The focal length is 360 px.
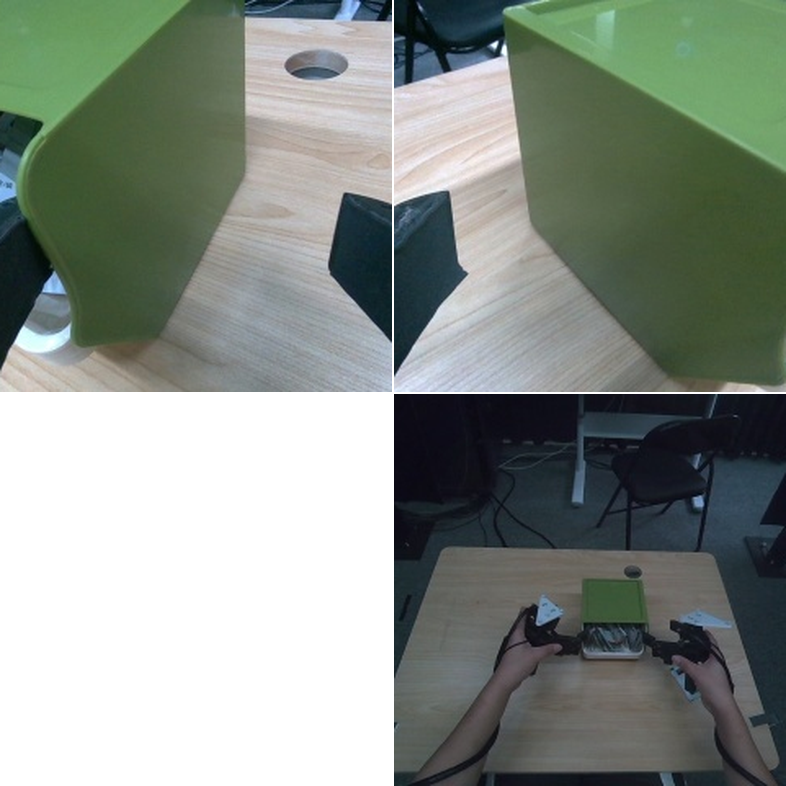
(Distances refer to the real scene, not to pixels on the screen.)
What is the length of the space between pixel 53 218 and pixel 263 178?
18.0 cm

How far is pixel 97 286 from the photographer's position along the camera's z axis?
0.106m

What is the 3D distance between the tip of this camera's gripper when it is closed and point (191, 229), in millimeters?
59

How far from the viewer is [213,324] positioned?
17.4 cm

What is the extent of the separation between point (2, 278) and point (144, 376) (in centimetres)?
11.6

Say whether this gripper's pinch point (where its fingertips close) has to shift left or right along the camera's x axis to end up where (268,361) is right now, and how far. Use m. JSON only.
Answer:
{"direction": "right", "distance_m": 0.036}

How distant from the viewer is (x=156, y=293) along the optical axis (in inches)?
5.93

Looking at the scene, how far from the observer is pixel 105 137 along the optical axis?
0.093 meters

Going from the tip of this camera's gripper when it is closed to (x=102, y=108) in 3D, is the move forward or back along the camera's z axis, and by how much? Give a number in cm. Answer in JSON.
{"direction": "back", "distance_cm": 2.5}

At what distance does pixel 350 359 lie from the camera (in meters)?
0.159

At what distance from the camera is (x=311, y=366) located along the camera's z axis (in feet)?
0.519

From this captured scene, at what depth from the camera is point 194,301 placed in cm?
18.2

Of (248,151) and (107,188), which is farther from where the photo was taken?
(248,151)

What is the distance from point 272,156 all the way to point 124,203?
0.517 ft

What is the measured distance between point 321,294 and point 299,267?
0.056 feet

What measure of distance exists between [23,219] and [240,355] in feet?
0.416

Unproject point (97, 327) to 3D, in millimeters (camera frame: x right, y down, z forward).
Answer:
(-32, 43, 112)

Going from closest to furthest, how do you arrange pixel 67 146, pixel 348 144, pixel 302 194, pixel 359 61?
pixel 67 146
pixel 302 194
pixel 348 144
pixel 359 61

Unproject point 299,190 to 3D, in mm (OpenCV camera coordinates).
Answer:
(62, -4, 225)

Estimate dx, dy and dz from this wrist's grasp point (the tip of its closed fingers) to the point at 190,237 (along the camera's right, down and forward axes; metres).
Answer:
(0.001, 0.014, 0.060)

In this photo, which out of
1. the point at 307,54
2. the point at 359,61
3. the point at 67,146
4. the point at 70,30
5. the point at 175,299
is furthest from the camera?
the point at 307,54

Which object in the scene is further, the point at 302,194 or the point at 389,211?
the point at 302,194

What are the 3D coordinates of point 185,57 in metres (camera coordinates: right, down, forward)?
(-0.004, -0.042, 0.109)

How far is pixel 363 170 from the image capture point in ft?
0.756

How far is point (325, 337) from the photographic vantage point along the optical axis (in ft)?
0.545

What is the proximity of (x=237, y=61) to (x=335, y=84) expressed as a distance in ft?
0.496

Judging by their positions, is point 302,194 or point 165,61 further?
point 302,194
